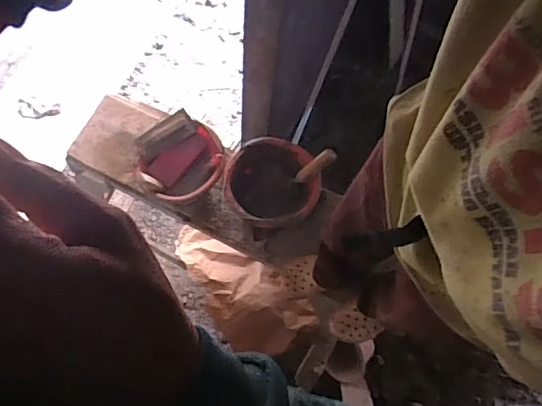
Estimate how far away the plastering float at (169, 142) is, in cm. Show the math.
Endpoints: (143, 173), (199, 123)
Physical span ≈ 19.8 cm
Span in pixels = sqrt((199 - 143)^2 + (173 - 123)^2) = 75 px
Focal length ≈ 490 px
Depth = focal length * physical span / span in pixels = 490 * 19.8 / 75 = 129.4 cm
